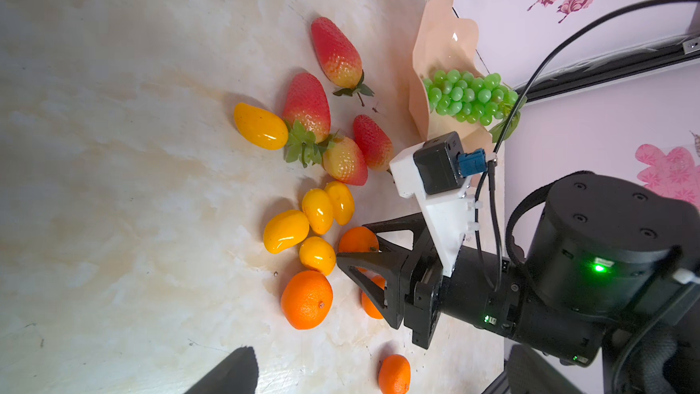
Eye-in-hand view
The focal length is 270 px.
**please estimate depth for the small strawberry at x=337, y=54
Use millimeters.**
About 238 millimeters

**My fingers need to get to the fruit bowl at x=449, y=36. Left or right, up or down, forward or back, by how much each, in millimeters?**
108 millimeters to the right, 128 millimeters up, 413 millimeters forward

**How much higher or lower than the tool line is the small strawberry at x=337, y=54, as seen by the wrist camera, in millimeters?**
98 millimeters up

**what's the side-to-side gap from the fingers to the small strawberry at x=337, y=54
Use millimeters.**
36 millimeters to the left

